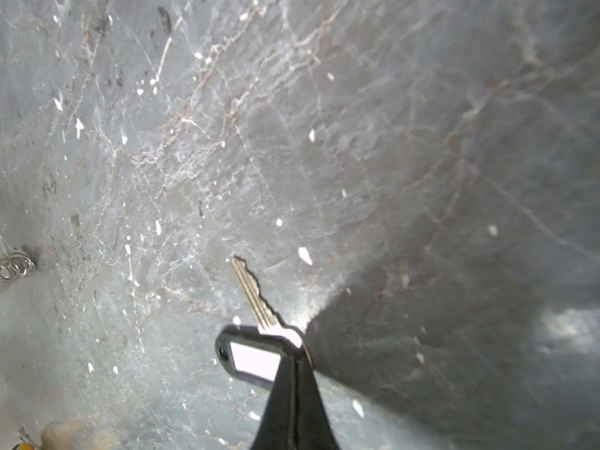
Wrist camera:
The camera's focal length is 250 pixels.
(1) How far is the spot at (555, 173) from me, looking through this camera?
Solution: About 0.055 m.
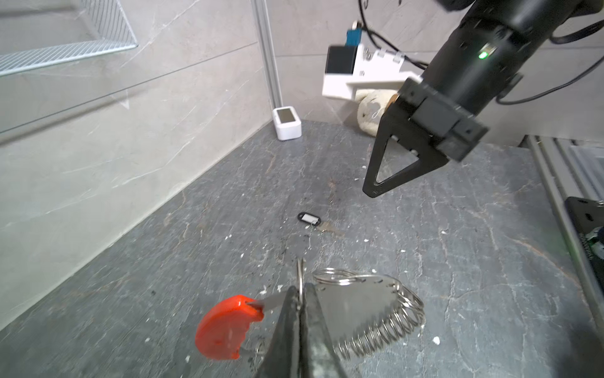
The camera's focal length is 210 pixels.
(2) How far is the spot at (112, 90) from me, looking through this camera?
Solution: About 0.405 m.
